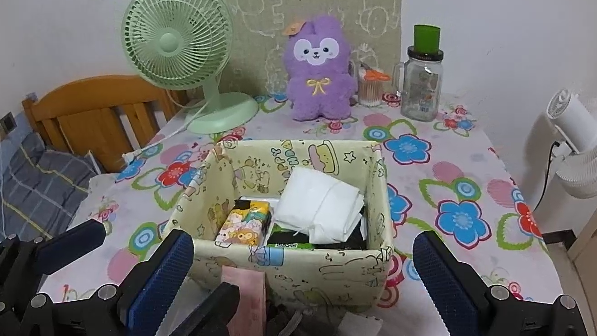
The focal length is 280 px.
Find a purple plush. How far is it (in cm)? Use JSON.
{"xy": [321, 87], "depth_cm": 51.8}
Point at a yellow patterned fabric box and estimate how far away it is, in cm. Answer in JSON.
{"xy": [237, 168], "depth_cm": 34.5}
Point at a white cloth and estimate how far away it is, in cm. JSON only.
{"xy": [318, 205], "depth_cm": 27.5}
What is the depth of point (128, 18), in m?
0.375
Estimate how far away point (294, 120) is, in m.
0.561
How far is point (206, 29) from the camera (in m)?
0.404
